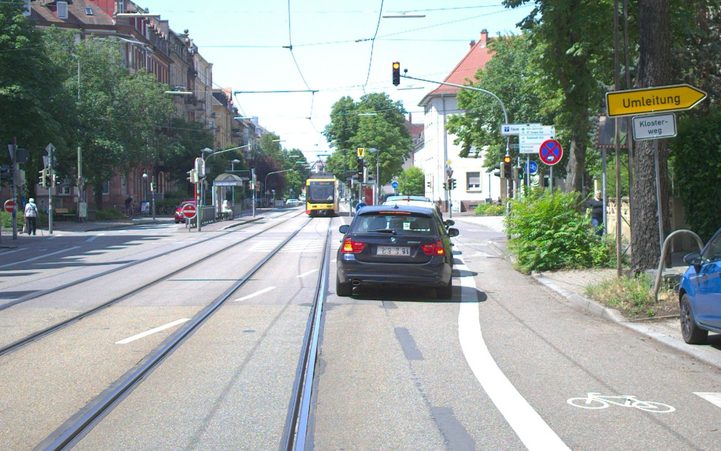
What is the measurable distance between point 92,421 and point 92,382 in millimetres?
2087

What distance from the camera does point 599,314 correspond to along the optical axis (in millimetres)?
19397

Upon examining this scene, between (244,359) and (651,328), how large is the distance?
619cm

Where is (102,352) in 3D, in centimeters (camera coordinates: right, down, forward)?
(-256, 124, 1355)

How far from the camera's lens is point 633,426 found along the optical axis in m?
9.41

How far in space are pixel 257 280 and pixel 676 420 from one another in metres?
16.0

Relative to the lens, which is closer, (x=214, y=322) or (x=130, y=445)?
(x=130, y=445)

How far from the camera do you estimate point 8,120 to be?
70.3m

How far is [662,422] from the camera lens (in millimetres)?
9582

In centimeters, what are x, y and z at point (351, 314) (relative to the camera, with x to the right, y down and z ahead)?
(-12, 116, 1780)

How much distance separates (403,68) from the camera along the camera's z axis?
50.0 metres

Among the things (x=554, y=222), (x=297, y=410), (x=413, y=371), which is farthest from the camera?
(x=554, y=222)

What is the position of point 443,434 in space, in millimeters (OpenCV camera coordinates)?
(537, 1343, 8848)

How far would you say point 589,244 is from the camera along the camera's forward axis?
29.0 m

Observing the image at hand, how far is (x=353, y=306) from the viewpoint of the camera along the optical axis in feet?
63.0

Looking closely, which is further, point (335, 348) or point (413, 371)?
point (335, 348)

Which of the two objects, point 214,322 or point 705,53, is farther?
point 705,53

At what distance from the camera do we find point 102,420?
9.44m

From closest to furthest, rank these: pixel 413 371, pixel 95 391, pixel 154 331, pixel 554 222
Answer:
pixel 95 391 → pixel 413 371 → pixel 154 331 → pixel 554 222

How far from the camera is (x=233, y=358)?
12920 mm

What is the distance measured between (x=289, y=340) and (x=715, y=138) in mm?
18635

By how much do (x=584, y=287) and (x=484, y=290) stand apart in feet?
6.28

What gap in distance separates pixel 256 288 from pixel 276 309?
4396mm
